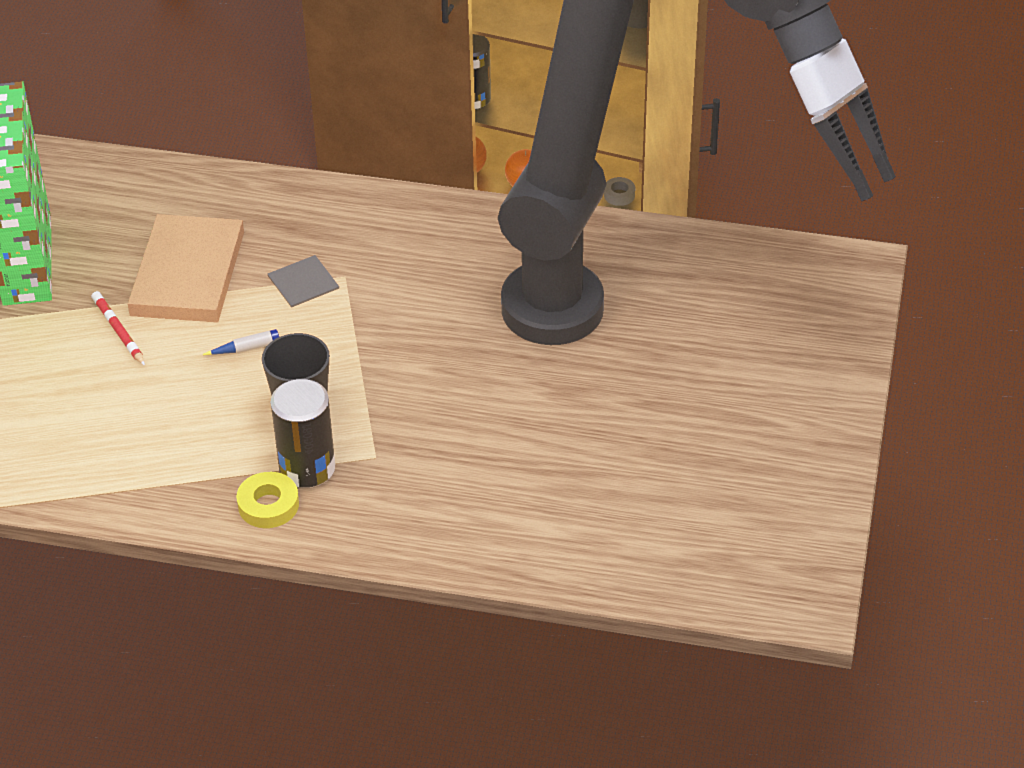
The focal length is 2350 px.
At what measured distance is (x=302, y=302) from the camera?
2959mm

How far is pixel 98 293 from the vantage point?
2961 millimetres

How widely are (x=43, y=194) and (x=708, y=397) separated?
0.895 m

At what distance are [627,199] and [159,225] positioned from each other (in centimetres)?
132.7

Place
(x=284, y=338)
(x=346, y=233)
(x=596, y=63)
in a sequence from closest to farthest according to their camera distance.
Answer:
(x=596, y=63)
(x=284, y=338)
(x=346, y=233)

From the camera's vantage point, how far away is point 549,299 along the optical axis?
2.881 meters

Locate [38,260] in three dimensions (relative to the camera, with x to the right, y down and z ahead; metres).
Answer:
(-0.588, -0.153, 2.921)

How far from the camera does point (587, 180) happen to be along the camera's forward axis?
2763mm

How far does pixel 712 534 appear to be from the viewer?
2.689 meters

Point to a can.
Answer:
[303,432]

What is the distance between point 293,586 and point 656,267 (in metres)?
0.913

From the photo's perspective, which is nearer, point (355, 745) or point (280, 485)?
point (280, 485)

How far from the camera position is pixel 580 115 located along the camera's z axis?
8.719 ft

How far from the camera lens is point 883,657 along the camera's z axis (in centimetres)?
348.7

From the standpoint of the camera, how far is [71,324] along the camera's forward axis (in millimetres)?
2939

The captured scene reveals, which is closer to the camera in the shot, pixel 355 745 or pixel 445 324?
pixel 445 324

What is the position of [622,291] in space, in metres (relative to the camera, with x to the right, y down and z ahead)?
(0.140, -0.117, 2.971)

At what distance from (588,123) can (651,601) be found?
545 millimetres
